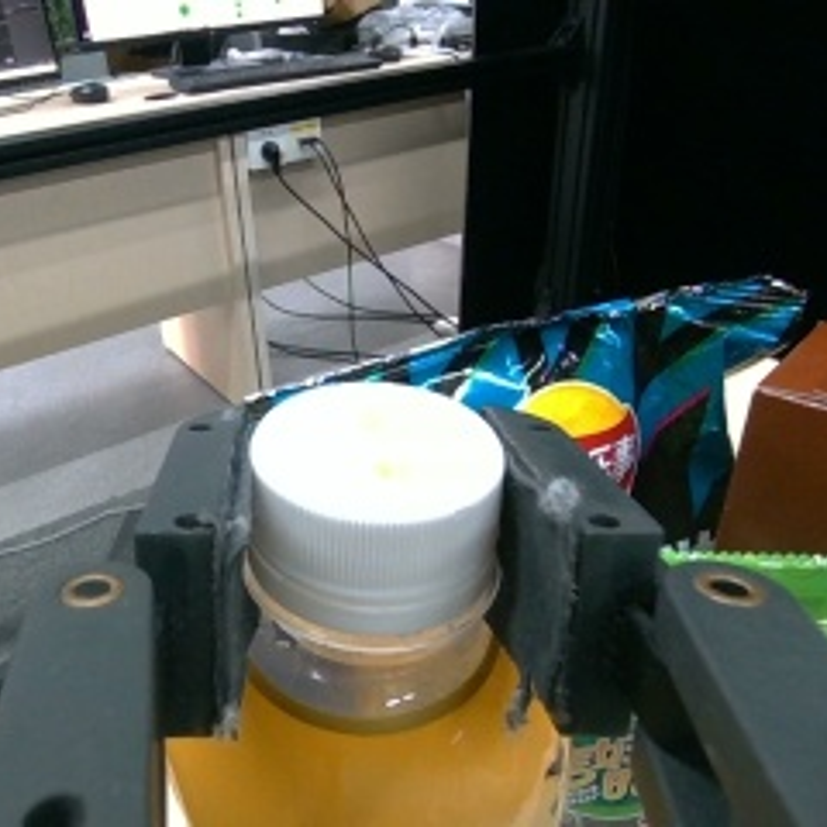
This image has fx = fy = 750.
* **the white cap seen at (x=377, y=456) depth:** 8cm.
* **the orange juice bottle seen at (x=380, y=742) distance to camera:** 8cm.
